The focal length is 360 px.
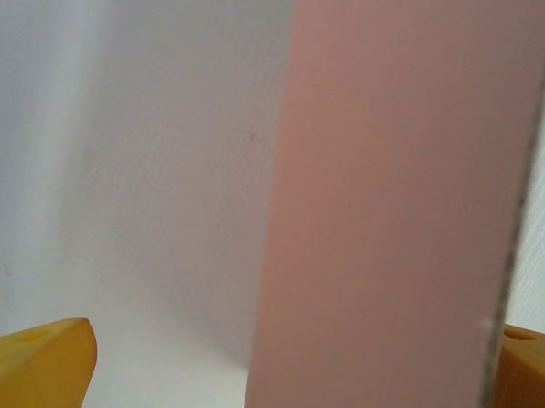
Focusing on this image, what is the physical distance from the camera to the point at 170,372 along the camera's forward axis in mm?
171

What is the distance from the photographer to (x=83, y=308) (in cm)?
16.4

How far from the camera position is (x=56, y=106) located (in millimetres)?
151

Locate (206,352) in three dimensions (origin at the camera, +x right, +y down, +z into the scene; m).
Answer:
(-0.032, 0.071, 0.171)

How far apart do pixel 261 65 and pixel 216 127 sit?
1.30 inches

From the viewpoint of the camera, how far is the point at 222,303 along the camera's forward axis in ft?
0.55

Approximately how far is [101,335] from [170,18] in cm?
14.6

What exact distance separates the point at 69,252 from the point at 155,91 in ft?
0.27

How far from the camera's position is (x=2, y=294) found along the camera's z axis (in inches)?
6.32

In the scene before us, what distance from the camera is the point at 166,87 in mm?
153

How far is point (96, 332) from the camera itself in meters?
0.17

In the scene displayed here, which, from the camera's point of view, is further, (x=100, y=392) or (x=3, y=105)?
(x=100, y=392)

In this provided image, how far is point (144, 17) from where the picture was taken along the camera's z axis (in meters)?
0.15

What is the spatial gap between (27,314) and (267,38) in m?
0.17

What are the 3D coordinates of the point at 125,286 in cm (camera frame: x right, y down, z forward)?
(-6.8, 3.8, 16.4)

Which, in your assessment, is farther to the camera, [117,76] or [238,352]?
[238,352]

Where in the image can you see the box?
(388, 215)
